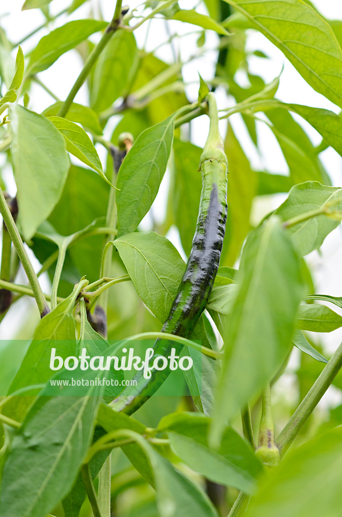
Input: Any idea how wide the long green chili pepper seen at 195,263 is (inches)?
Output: 0.5 inches
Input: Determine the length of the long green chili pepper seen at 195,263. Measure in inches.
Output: 5.7 inches
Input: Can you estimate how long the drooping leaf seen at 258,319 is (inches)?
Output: 3.1 inches
